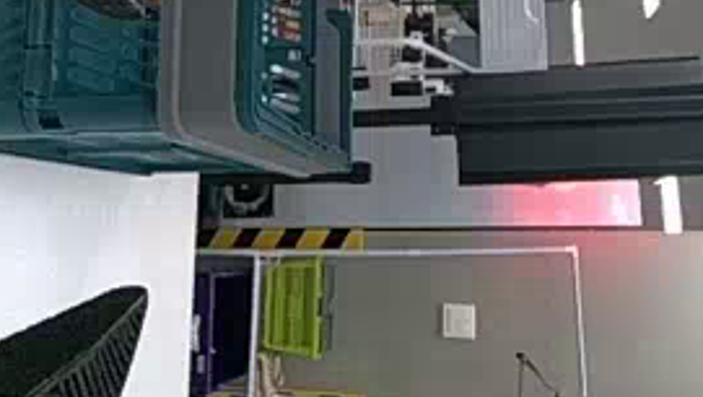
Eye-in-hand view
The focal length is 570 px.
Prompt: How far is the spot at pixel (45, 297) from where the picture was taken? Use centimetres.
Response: 50.4 centimetres

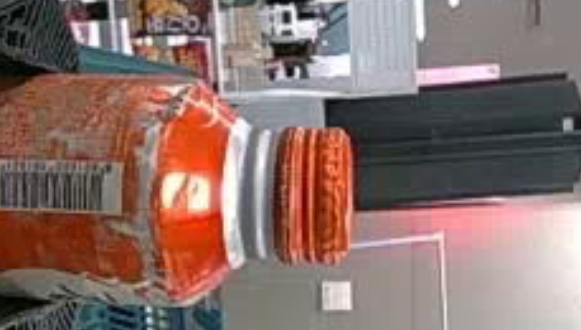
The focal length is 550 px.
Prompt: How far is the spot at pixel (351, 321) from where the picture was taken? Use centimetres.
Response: 229.2 centimetres

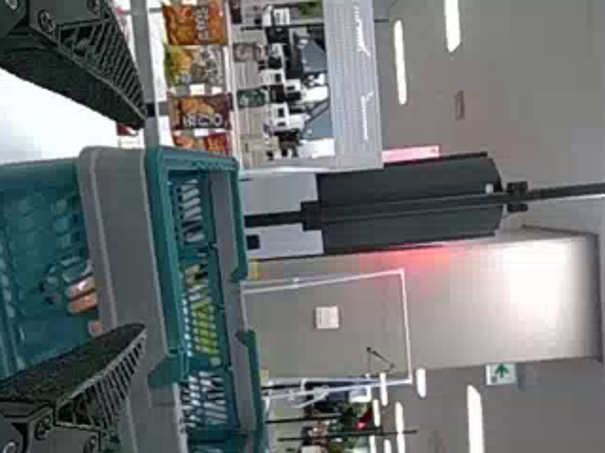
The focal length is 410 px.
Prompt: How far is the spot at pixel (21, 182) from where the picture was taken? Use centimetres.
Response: 29.1 centimetres

